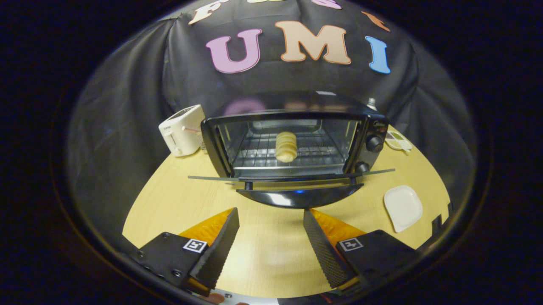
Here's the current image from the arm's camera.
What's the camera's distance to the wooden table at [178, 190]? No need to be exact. The wooden table at [178, 190] sits about 315 mm away.
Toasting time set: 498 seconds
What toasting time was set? The toasting time was set to 498 seconds.
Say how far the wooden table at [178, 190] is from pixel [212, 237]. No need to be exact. Just about 329 mm.
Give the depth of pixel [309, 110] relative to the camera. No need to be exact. It's roughly 192 mm from the lens.
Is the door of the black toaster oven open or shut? Open
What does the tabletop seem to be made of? Light-coloured wood
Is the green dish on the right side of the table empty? The dish on the right is white, not green, and it is empty.
